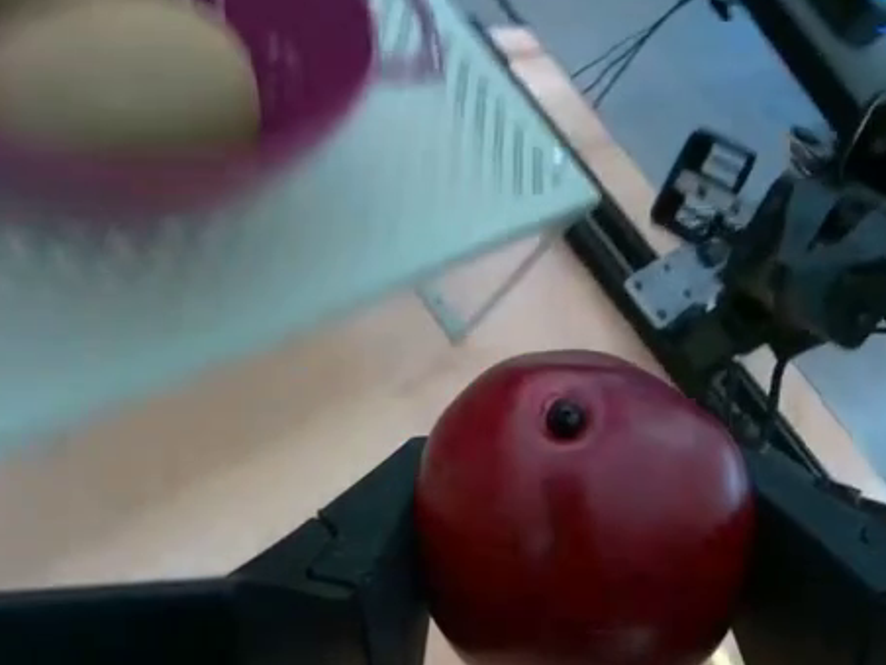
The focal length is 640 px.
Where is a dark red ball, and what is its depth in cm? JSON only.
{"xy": [583, 489], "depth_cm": 7.3}
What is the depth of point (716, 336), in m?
0.51
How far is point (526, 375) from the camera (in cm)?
8.4
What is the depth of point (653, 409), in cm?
8.0
